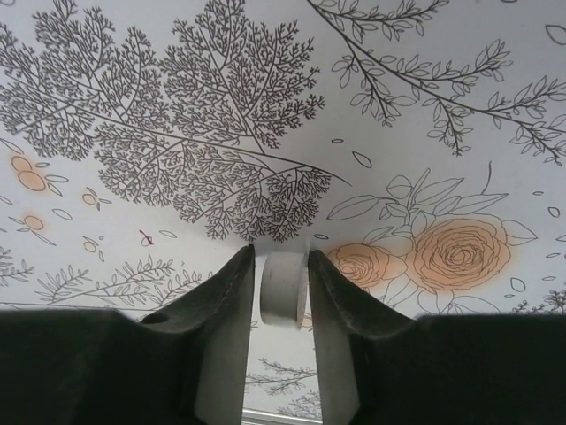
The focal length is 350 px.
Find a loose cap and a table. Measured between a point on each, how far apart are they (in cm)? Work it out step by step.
Loose cap: pixel (283, 290), depth ≈ 13.5 cm
Table: pixel (424, 106), depth ≈ 11.0 cm
Offset across the image ≈ 7.8 cm
Depth offset = 13.5 - 11.0 = 2.5 cm
Total distance = sqrt(offset across the image^2 + depth offset^2) = sqrt(7.8^2 + 2.5^2) = 8.2 cm
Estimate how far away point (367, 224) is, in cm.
13.7
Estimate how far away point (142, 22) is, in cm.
10.6
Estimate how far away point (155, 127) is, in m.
0.12
